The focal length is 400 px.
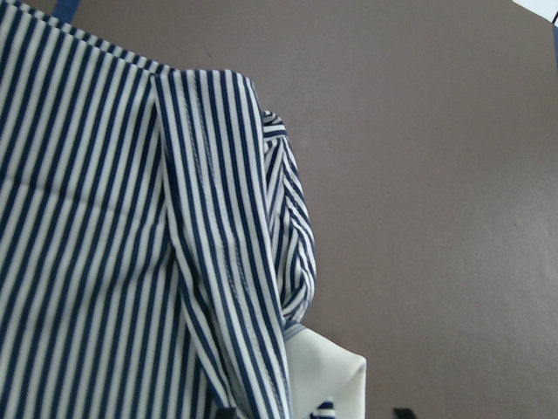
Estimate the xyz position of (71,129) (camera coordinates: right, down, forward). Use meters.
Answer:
(-0.100, -0.038, 0.193)

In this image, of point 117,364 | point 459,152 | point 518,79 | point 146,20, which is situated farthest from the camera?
point 518,79

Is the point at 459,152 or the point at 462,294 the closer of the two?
the point at 462,294

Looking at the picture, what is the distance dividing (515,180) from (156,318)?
0.29 m

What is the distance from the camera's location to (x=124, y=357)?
0.17 meters

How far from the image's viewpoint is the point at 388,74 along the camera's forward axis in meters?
0.30

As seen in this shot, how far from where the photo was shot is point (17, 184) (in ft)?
0.58

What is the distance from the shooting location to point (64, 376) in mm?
165

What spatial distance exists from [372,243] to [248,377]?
0.11 metres

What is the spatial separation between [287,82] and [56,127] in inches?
5.34

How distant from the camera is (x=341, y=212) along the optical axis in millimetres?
244

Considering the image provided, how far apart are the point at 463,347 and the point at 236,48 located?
23.3 cm

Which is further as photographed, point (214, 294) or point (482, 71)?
point (482, 71)

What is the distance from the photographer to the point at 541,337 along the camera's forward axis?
0.28 m

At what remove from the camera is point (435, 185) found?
28.2 cm

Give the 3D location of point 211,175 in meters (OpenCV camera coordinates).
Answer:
(-0.034, -0.016, 0.200)

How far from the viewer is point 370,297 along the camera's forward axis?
0.23 m

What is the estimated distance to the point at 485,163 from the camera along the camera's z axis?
309 millimetres

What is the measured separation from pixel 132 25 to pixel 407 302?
0.744 feet

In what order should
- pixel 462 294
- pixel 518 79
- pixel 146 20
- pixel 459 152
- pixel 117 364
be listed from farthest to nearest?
1. pixel 518 79
2. pixel 459 152
3. pixel 462 294
4. pixel 146 20
5. pixel 117 364

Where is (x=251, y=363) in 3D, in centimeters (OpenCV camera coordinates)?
(-1.3, 7.2, 18.6)

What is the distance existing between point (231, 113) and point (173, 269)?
0.272 feet

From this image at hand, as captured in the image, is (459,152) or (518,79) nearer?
(459,152)
